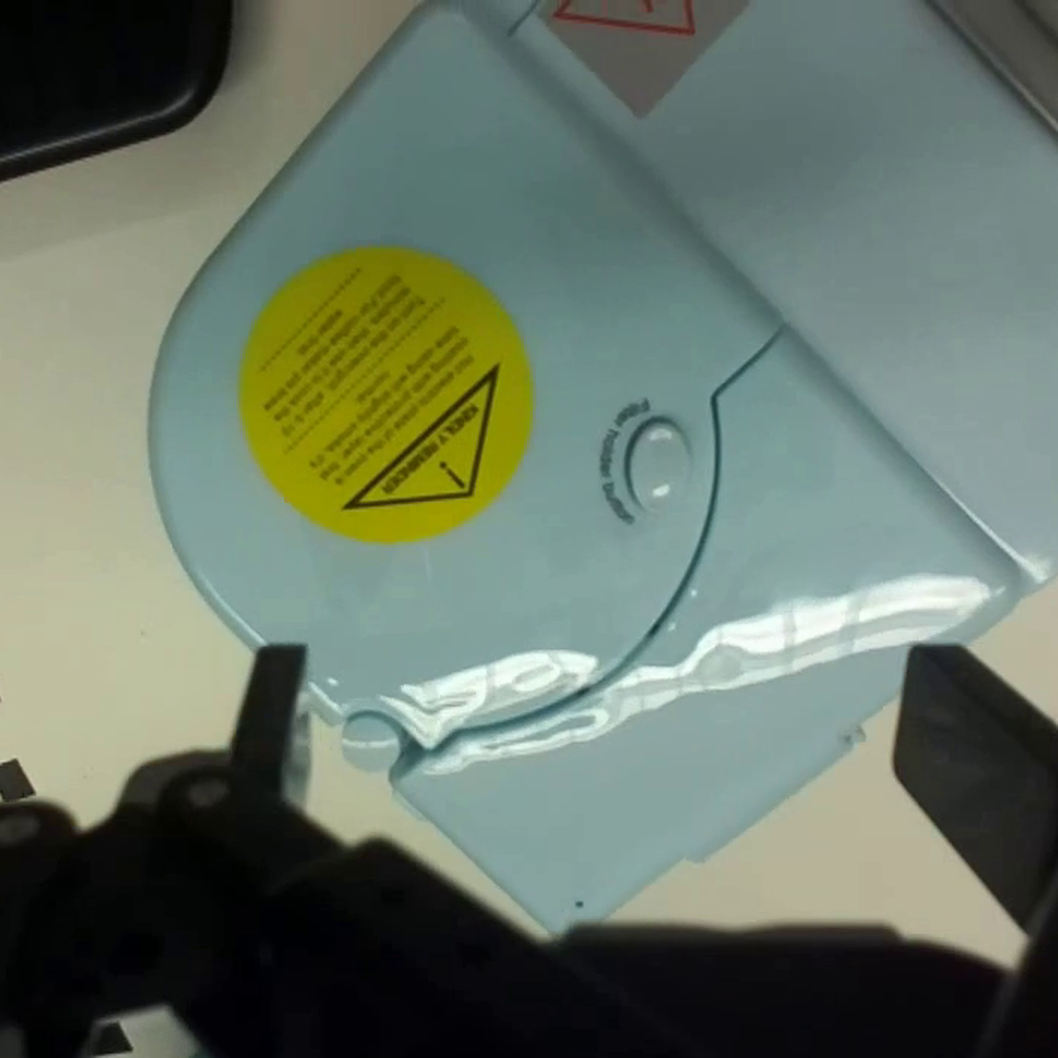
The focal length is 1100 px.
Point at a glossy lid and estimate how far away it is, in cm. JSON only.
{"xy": [590, 329], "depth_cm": 22.7}
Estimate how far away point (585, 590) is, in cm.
24.2
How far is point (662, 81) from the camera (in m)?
0.217
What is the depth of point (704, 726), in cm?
24.8
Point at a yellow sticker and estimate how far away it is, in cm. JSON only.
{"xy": [385, 395], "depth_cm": 23.8}
